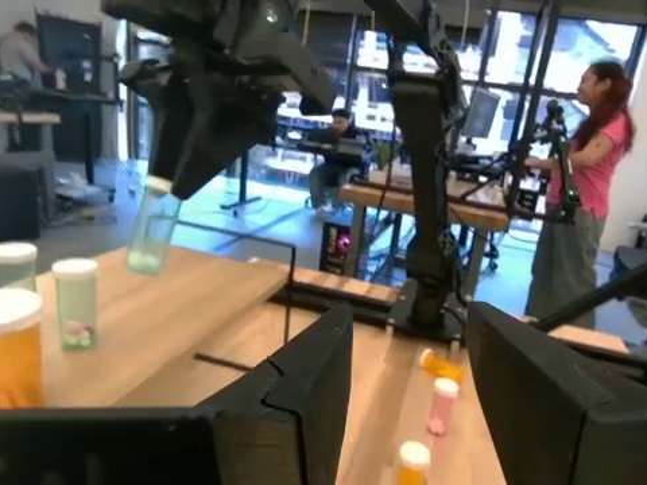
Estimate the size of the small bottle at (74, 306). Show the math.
Physical span ≈ 6.5 cm
Opposite edges: (74, 259), (74, 349)
Span in the image = 349 - 259 = 90 px
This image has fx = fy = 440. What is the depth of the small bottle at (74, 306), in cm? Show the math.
Depth = focal length · physical span / span in the image = 440 · 6.5 / 90 = 31.8 cm
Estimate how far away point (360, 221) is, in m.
2.126
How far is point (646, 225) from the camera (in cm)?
358.4
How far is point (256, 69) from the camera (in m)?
0.248
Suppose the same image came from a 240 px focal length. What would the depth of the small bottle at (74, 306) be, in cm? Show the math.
Depth = focal length · physical span / span in the image = 240 · 6.5 / 90 = 17.3 cm
